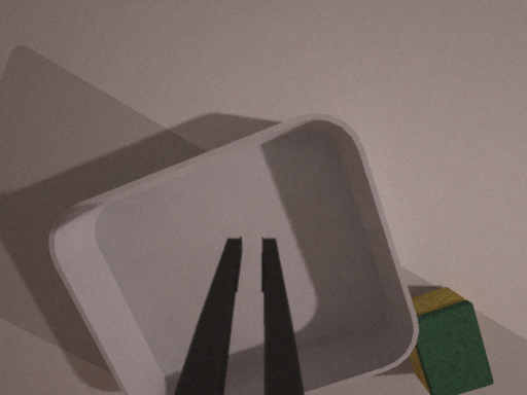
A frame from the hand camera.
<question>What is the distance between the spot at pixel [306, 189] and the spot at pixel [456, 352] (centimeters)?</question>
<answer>~22.0 cm</answer>
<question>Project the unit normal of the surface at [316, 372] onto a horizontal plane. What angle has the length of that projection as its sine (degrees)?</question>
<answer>~90 degrees</answer>
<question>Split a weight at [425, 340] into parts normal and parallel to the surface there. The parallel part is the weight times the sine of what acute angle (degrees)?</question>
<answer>~0 degrees</answer>
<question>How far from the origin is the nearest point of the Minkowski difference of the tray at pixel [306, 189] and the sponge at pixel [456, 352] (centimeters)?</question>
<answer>~0.5 cm</answer>
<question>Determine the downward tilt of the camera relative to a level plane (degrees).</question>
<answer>~82 degrees</answer>
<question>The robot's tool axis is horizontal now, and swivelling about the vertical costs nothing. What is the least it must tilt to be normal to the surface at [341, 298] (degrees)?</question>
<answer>~90 degrees</answer>
